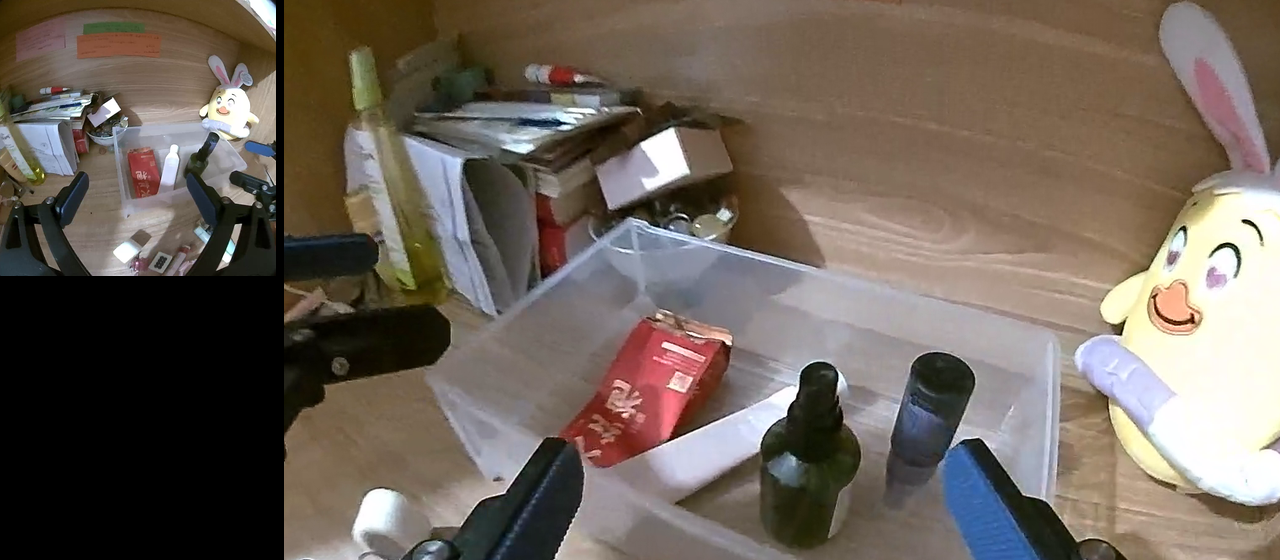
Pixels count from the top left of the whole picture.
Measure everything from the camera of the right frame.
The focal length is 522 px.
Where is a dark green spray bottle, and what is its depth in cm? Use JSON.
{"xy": [809, 468], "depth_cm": 19.6}
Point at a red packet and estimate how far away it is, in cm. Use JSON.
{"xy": [648, 393], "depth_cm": 27.8}
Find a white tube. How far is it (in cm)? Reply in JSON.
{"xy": [710, 456], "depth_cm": 25.3}
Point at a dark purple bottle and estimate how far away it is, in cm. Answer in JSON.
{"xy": [925, 418], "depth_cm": 18.6}
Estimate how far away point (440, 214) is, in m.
0.326
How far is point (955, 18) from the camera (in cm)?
26.9
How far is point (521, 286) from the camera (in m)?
0.363
